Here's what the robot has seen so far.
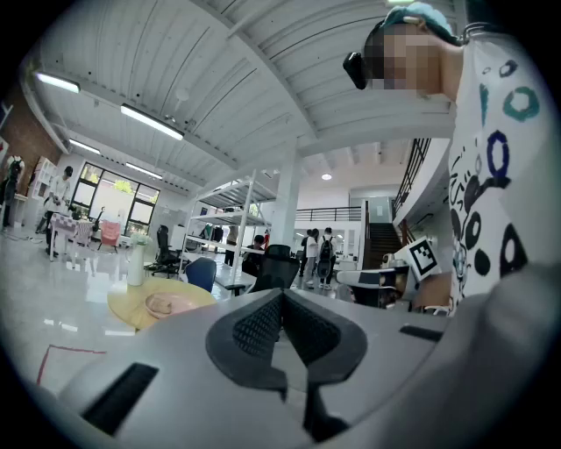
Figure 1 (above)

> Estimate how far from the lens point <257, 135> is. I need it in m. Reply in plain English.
Point <257, 135> lies at roughly 2.12 m from the camera.
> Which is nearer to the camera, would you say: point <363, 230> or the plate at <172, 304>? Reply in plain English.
The nearer to the camera, of point <363, 230> and the plate at <172, 304>, is the plate at <172, 304>.
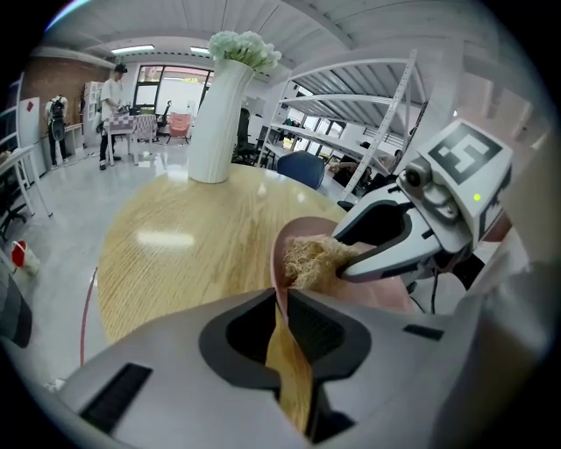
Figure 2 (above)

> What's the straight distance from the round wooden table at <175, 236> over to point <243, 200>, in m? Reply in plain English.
The distance from the round wooden table at <175, 236> to point <243, 200> is 0.14 m.
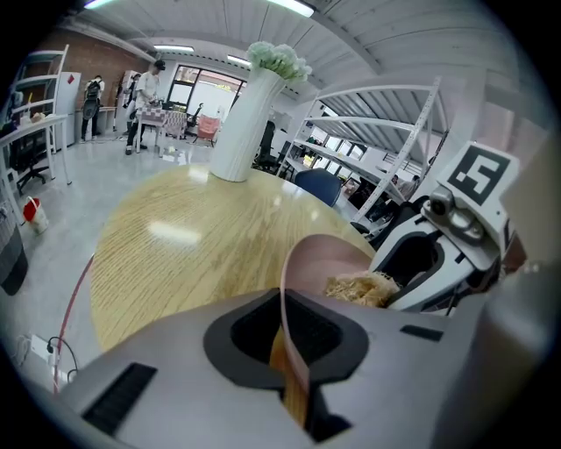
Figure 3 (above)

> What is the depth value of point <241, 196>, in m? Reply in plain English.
The camera is separated from point <241, 196> by 0.24 m.
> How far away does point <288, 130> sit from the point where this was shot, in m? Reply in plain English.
The distance from the camera to point <288, 130> is 4.59 m.
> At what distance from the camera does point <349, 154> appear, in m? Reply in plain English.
Point <349, 154> is at a depth of 5.96 m.
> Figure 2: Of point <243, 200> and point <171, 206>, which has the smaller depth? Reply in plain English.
Between point <243, 200> and point <171, 206>, the lens is nearest to point <171, 206>.
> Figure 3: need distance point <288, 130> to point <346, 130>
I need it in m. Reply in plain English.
The distance from point <288, 130> to point <346, 130> is 3.93 m.
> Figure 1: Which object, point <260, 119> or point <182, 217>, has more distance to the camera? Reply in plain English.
Out of point <260, 119> and point <182, 217>, the one further from the camera is point <182, 217>.
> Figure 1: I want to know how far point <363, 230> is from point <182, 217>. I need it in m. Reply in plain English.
The Euclidean distance from point <363, 230> to point <182, 217> measures 6.53 m.
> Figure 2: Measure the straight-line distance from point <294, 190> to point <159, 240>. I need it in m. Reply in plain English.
As the crow flies, point <294, 190> to point <159, 240> is 0.36 m.
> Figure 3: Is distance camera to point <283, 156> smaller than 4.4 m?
yes
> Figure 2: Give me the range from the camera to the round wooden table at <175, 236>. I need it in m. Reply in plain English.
The round wooden table at <175, 236> lies at roughly 0.13 m from the camera.
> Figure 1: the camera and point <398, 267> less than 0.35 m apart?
yes
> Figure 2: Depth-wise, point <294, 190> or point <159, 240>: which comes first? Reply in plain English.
Comparing point <294, 190> with point <159, 240>, the nearer to the camera is point <159, 240>.
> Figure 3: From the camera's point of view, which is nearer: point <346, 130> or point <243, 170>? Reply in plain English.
In the depth comparison of point <346, 130> and point <243, 170>, the closer one is point <243, 170>.
